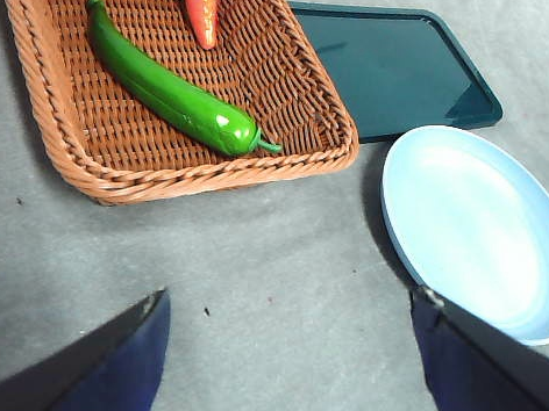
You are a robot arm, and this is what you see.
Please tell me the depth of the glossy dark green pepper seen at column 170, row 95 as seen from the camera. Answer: 33.9 cm.
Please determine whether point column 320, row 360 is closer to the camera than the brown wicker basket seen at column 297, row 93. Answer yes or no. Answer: Yes.
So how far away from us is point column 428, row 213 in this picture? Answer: 43.3 cm.
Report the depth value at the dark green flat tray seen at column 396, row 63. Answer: 52.8 cm.
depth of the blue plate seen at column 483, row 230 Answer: 45.2 cm.
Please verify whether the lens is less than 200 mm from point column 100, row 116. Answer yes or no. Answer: No.
